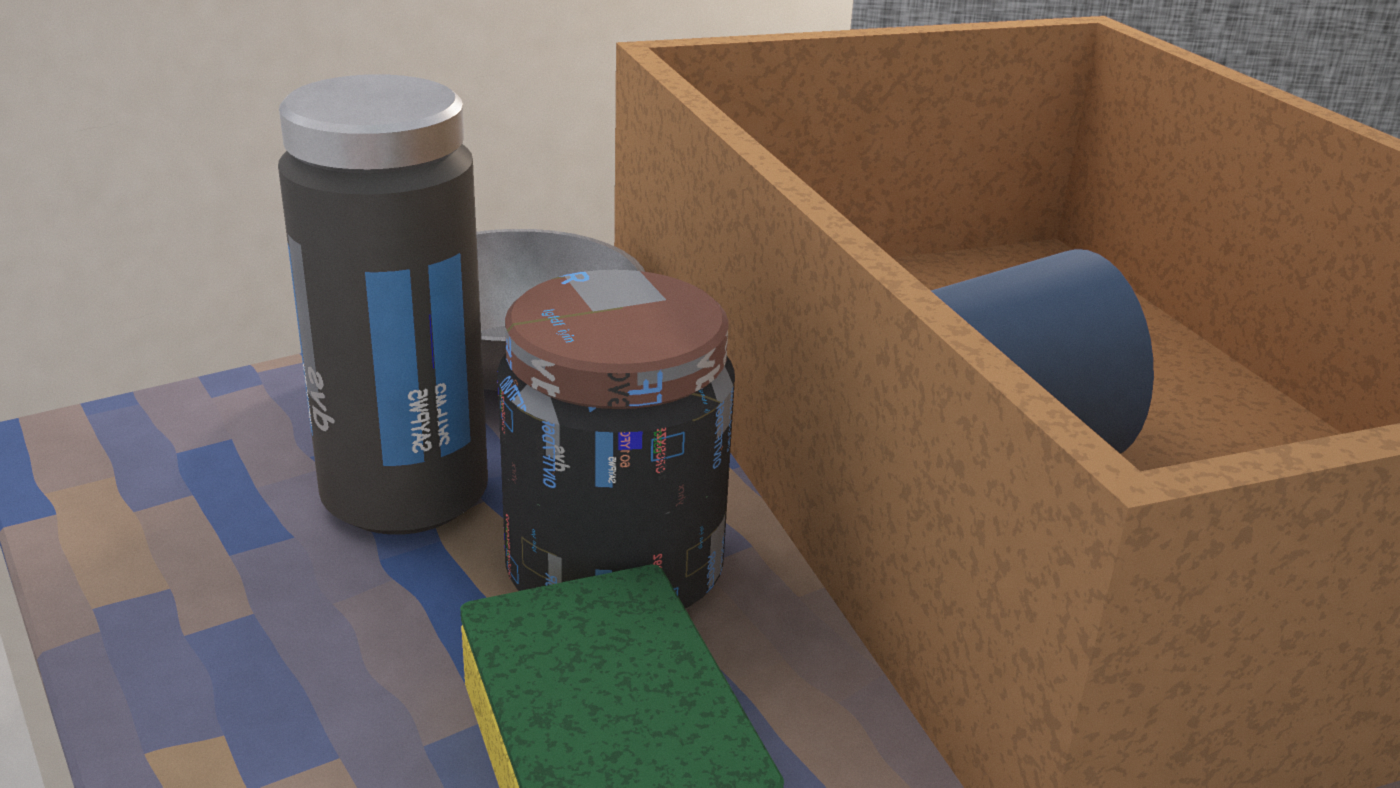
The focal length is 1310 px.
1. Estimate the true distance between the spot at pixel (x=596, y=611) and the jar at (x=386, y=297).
Close to 4.7 in.
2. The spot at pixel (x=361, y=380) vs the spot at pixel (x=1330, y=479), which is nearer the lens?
The spot at pixel (x=1330, y=479).
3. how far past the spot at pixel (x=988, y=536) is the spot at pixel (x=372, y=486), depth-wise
The spot at pixel (x=372, y=486) is 4.2 in farther back.
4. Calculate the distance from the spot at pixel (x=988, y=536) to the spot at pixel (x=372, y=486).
Straight line: 8.4 in.
